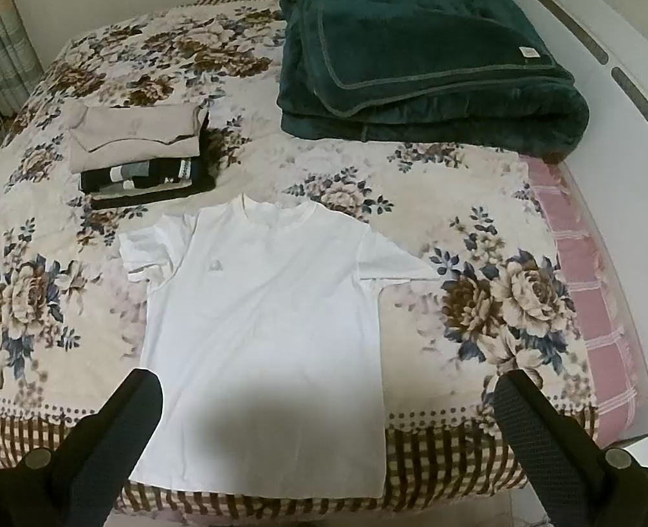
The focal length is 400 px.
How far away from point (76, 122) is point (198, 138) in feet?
1.043

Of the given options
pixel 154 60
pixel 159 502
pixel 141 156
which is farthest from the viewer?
pixel 154 60

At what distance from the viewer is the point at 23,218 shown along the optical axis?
859 mm

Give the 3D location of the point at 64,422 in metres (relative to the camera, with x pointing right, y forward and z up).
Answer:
(-0.518, 0.624, -0.318)

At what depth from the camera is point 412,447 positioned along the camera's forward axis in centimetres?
64.0

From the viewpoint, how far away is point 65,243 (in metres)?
0.823

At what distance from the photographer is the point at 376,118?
0.921 m

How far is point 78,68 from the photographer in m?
1.202

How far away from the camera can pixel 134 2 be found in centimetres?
150.9

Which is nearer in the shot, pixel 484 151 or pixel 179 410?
pixel 179 410

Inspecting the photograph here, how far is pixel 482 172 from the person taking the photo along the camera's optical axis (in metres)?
0.959

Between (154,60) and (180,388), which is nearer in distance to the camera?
(180,388)

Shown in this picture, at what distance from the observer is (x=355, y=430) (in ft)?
2.149

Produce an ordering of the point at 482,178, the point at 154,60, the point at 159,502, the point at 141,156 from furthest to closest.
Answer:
1. the point at 154,60
2. the point at 482,178
3. the point at 141,156
4. the point at 159,502

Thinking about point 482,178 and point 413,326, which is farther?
point 482,178

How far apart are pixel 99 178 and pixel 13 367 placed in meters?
0.477

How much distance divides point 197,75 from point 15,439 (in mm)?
1142

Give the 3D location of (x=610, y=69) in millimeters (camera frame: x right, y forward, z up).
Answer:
(806, 799, 541)

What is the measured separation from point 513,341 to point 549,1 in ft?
3.801

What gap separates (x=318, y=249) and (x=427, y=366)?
327 mm

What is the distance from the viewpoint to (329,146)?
3.254 feet

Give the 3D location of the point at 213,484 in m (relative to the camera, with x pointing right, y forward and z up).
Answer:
(-0.193, 0.601, -0.386)

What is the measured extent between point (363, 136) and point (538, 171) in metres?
0.509
